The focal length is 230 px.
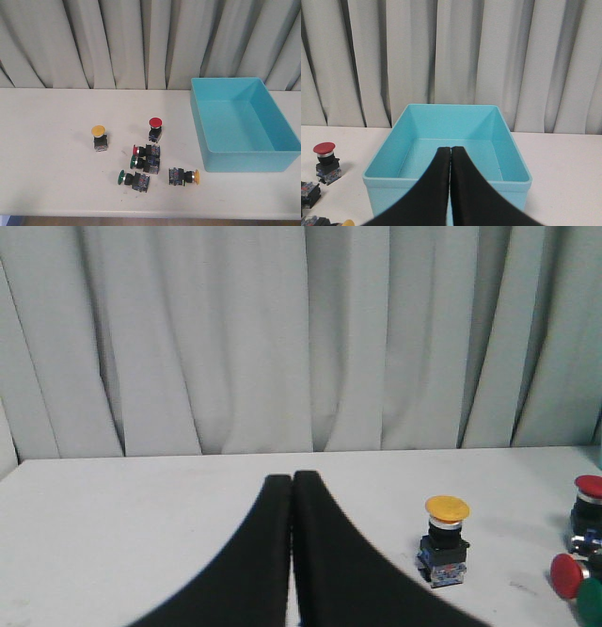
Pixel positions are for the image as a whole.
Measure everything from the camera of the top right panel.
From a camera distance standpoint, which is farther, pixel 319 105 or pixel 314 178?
pixel 319 105

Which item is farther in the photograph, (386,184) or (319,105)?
(319,105)

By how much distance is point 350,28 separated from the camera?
61.1cm

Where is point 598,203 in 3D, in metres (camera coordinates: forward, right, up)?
(0.428, 0.273, -0.176)

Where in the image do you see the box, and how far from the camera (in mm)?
[446,141], 622 mm

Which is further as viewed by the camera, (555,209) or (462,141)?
(462,141)

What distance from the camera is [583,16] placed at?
54.9 centimetres

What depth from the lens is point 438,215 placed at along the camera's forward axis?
60 mm

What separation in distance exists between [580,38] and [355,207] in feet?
2.009

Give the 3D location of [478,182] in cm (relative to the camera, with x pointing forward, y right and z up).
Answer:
(8.0, 1.0, -2.6)

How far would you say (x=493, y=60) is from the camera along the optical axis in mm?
600

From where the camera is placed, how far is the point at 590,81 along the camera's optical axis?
606 mm

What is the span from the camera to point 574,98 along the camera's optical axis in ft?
2.068

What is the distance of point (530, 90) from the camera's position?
24.83 inches

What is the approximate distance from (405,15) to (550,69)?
39.3 centimetres

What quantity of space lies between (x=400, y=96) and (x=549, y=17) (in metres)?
0.428

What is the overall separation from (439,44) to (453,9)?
0.299ft

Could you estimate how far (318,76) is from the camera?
2.152 ft
